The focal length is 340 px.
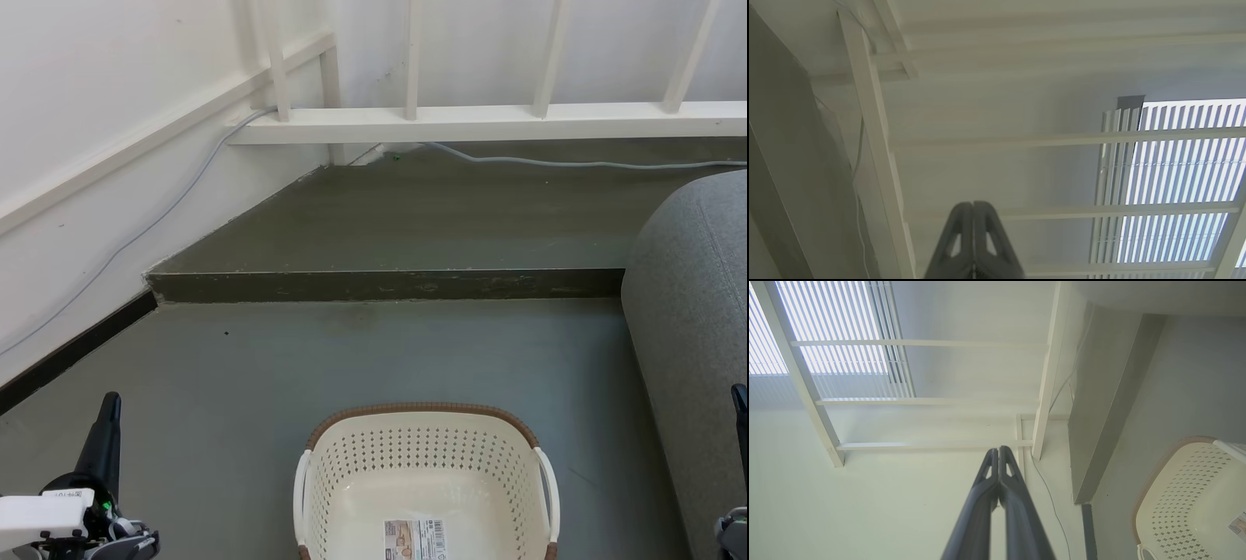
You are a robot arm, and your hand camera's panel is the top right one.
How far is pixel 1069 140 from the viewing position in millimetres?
779

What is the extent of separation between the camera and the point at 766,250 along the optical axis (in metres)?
0.689

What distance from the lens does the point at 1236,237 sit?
0.872 meters

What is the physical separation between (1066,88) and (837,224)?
2.498 ft

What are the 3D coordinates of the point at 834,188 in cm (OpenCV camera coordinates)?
(-44.9, 13.1, 90.0)

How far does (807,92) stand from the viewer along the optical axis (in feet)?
2.712

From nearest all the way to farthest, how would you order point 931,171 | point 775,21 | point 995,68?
point 775,21 < point 995,68 < point 931,171

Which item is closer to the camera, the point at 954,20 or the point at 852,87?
the point at 954,20

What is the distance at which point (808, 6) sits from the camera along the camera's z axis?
25.48 inches

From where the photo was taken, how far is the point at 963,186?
3.762 feet

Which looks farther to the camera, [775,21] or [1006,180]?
[1006,180]

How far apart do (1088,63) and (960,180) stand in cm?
54.4

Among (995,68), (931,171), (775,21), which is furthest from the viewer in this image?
(931,171)

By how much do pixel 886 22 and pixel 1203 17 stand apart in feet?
2.096

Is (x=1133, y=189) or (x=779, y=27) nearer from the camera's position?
(x=779, y=27)

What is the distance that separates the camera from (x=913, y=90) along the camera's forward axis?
0.955 meters

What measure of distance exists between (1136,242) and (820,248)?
2.996ft

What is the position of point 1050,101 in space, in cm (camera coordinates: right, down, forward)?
(16.1, -11.2, 104.3)

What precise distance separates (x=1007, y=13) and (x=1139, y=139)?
0.393m

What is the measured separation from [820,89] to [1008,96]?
20.34 inches

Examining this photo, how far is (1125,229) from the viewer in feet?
3.415

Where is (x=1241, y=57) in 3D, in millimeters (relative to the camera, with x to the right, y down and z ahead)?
(593, -199, 861)

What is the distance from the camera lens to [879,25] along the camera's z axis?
0.698 metres
